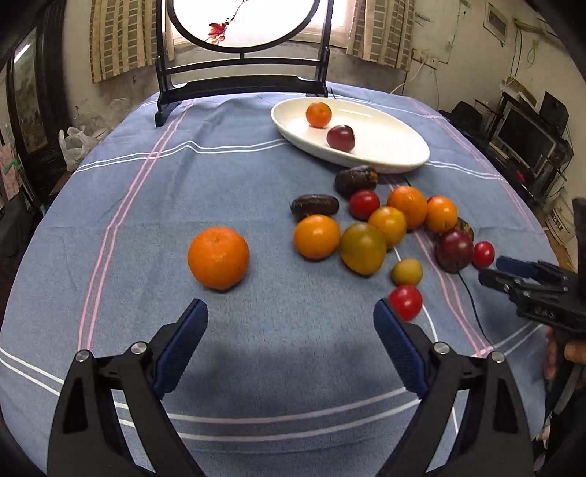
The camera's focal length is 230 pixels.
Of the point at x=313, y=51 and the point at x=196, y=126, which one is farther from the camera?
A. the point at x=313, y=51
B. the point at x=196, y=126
A. the point at x=313, y=51
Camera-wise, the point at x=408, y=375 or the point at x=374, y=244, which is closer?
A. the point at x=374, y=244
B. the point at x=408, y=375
B. the point at x=408, y=375
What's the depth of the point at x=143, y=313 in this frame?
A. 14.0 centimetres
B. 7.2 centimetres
A. 14.0 centimetres
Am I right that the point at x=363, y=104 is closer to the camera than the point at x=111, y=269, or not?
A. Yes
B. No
B. No
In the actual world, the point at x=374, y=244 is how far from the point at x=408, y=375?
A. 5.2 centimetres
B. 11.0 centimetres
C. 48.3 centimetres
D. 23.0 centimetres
B. 11.0 centimetres
